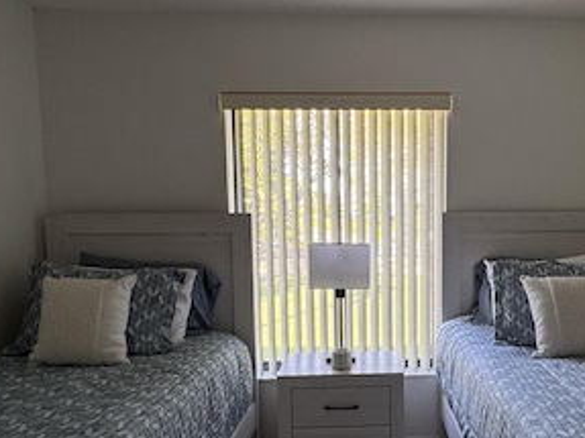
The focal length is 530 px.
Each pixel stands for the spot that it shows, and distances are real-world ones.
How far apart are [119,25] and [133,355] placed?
174 cm

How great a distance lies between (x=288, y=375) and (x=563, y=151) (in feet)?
6.27

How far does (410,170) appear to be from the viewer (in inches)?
113

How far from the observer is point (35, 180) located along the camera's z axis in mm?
3091

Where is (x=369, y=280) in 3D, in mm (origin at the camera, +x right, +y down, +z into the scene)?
(396, 303, 2503)

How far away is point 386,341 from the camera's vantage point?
9.48 feet

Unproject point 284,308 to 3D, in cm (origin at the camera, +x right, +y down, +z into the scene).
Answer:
(-1, 51, 296)

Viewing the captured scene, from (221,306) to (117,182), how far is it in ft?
2.87

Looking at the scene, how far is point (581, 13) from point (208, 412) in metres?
2.69

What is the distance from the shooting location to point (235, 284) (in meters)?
2.88

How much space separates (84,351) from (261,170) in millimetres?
1260

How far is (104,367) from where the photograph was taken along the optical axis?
222 cm

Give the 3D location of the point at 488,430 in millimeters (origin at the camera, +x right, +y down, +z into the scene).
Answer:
(672, 726, 1651)

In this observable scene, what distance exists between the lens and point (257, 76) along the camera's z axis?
2.96 meters

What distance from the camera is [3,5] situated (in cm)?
292

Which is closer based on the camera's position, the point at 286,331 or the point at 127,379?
the point at 127,379

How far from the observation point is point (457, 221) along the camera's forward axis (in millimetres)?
2762

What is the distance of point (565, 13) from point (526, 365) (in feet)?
6.35

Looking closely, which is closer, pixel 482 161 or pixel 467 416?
pixel 467 416

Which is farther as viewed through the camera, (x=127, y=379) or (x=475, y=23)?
(x=475, y=23)

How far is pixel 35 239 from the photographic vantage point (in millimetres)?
3069
